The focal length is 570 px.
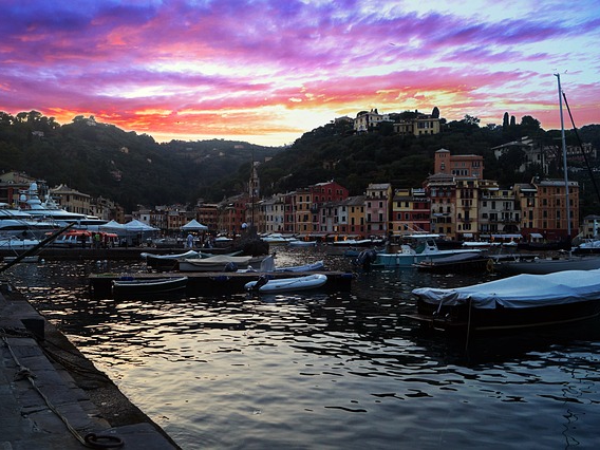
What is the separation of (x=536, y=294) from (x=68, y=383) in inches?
587

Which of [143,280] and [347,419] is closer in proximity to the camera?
[347,419]

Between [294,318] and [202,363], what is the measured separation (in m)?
8.15

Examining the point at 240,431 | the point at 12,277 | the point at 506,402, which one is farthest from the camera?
the point at 12,277

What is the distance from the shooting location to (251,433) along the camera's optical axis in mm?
9372

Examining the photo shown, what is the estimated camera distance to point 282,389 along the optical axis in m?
12.0

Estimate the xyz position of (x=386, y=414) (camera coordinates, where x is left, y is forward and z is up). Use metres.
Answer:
(-1.57, 10.40, -3.47)

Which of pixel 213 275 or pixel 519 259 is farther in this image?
pixel 519 259

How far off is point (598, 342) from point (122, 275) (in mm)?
21986

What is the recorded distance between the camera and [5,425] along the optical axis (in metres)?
6.47

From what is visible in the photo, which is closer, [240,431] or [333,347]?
[240,431]

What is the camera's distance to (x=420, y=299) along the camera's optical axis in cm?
1889

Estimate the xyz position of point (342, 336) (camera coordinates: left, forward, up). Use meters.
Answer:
(-1.37, 18.24, -3.57)

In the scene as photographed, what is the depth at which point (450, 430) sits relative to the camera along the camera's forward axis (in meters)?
9.66

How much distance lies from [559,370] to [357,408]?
630cm

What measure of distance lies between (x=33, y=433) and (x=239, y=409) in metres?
4.87

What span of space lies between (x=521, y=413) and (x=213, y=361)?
7.42m

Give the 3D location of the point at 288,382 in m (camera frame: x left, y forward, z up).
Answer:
(0.24, 12.52, -3.48)

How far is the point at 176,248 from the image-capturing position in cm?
6551

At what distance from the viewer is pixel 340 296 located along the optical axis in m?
29.4

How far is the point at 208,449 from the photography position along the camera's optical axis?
8.67m

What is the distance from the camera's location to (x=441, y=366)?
14.3 meters

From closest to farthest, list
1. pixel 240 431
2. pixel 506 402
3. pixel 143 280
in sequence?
pixel 240 431
pixel 506 402
pixel 143 280
